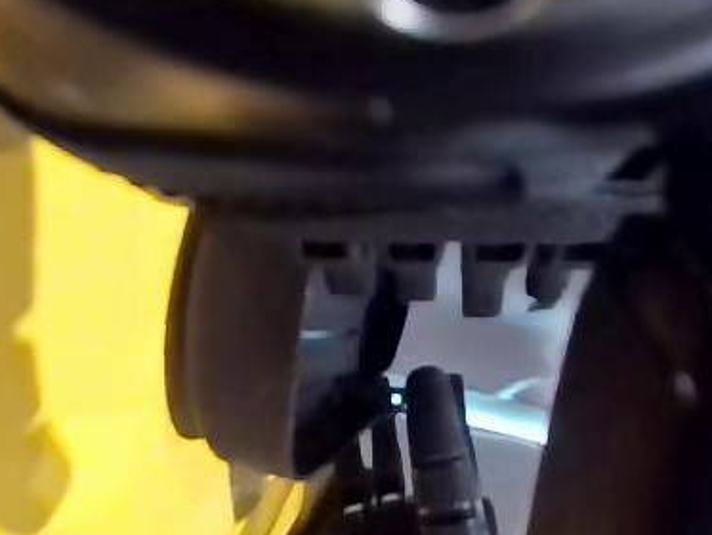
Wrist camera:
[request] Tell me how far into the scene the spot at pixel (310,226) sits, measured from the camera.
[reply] roughly 73 millimeters
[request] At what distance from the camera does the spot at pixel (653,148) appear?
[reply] roughly 50 millimeters
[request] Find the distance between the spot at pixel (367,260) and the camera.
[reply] roughly 113 millimeters
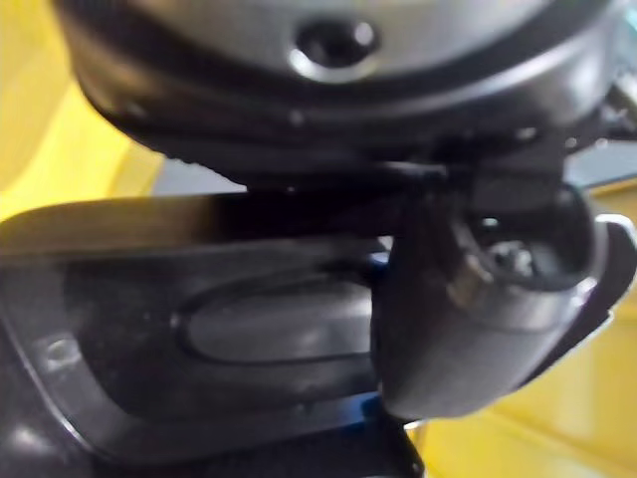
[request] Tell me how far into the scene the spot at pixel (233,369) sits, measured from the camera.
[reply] roughly 86 millimeters
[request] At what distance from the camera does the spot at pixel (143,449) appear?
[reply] roughly 87 millimeters
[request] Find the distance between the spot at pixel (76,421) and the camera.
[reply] roughly 80 millimeters
